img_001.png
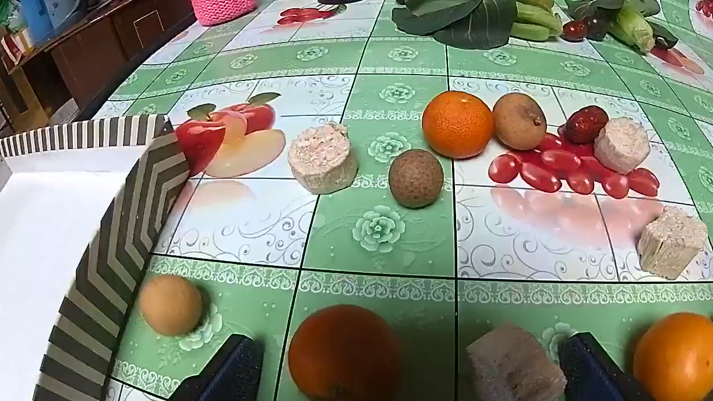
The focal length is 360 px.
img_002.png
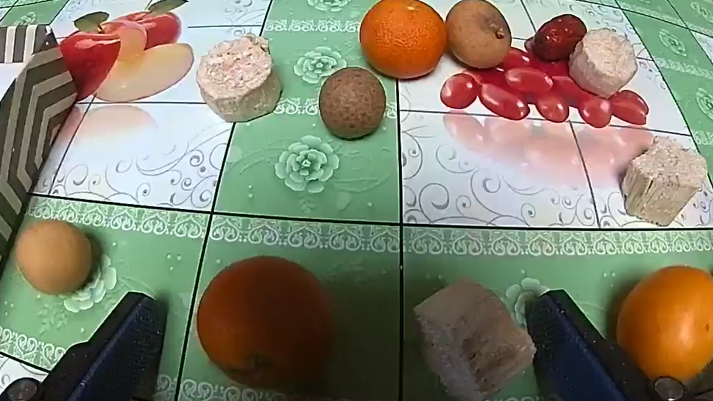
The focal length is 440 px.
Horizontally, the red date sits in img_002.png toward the right.
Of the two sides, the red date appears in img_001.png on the right.
